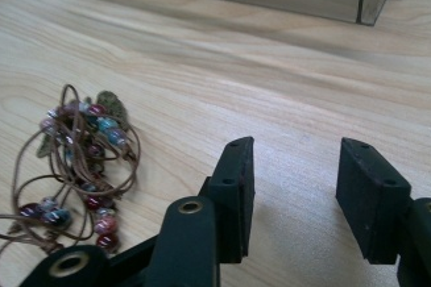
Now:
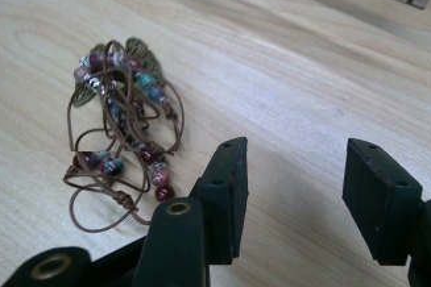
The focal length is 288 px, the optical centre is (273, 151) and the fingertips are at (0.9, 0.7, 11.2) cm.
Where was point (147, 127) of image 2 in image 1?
[102, 170]
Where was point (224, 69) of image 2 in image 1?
[188, 109]
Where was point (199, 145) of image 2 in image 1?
[156, 184]
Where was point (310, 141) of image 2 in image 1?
[274, 170]
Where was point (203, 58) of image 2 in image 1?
[169, 102]
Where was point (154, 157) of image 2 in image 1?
[101, 203]
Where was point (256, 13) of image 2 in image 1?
[222, 58]
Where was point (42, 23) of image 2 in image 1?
[26, 88]
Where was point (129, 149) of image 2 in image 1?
[78, 191]
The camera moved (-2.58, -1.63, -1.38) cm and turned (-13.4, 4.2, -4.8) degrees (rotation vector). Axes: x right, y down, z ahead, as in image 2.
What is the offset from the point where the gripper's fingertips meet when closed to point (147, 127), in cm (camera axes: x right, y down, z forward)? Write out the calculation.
Match in image 1: (102, 170)
Lens distortion: small
Corrected for the turn = (102, 170) rotated by (13.4, -4.2, 4.8) degrees = (70, 85)
Shift in x = 70 - 147 = -77 px
Pixels from centre = 70 - 273 = -203 px
Depth = (focal length · move right - pixels from centre · move ahead) / shift = (288 · (-2.58) - (-203) · (-1.38)) / (-77) = (-743.04 - 280.14) / (-77) = -1023.18 / (-77) = 13.3 cm
Right of the camera = (x - centre x) · depth / focal length = (147 - 273) · 13.3 / 288 = -5.8 cm
Down from the camera = (y - centre y) · depth / focal length = (127 - 151) · 13.3 / 288 = -1.1 cm
From the fingertips = (right, down, depth) - fingertips = (-5.8, -1.1, 13.3) - (0.9, 0.7, 11.2) = (-6.7, -1.8, 2.1) cm
Between the fingers? no
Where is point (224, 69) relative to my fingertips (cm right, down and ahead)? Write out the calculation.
Match in image 1: (188, 109)
Lens distortion: small
Corrected for the turn = (188, 109) rotated by (13.4, -4.2, 4.8) degrees = (165, 26)
Shift in x = 165 - 224 = -59 px
Pixels from centre = 165 - 273 = -108 px
Depth = (focal length · move right - pixels from centre · move ahead) / shift = (288 · (-2.58) - (-108) · (-1.38)) / (-59) = (-743.04 - 149.04) / (-59) = -892.08 / (-59) = 15.1 cm
Right of the camera = (x - centre x) · depth / focal length = (224 - 273) · 15.1 / 288 = -2.6 cm
Down from the camera = (y - centre y) · depth / focal length = (69 - 151) · 15.1 / 288 = -4.3 cm
From the fingertips = (right, down, depth) - fingertips = (-2.6, -4.3, 15.1) - (0.9, 0.7, 11.2) = (-3.5, -5.0, 3.9) cm
Between the fingers? no
